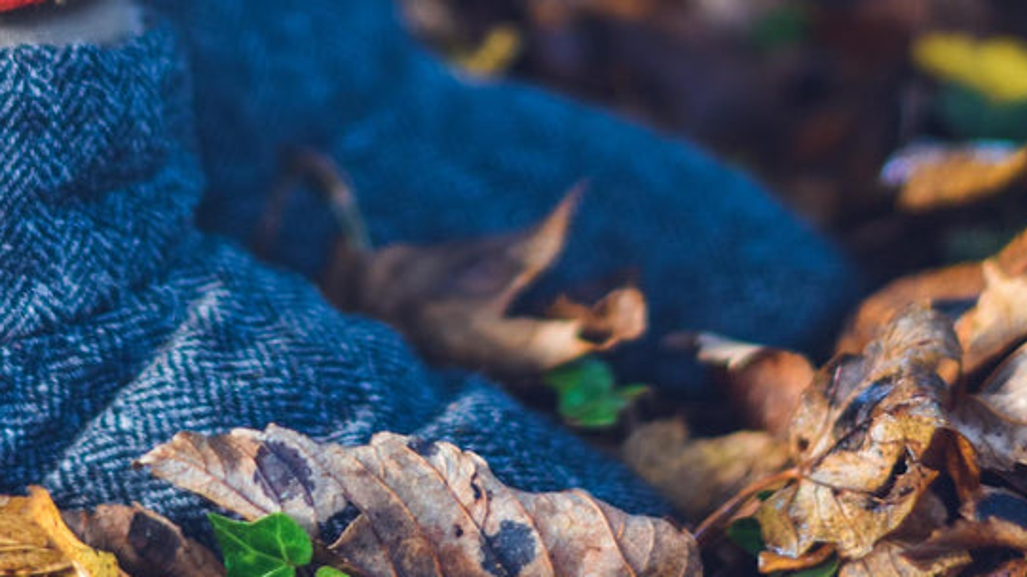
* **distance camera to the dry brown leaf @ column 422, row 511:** 35 centimetres
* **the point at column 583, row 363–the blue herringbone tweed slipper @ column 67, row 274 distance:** 10 centimetres
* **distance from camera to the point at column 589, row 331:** 41 centimetres
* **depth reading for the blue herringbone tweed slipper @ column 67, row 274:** 36 centimetres
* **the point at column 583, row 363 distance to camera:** 41 centimetres
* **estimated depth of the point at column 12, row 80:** 35 centimetres
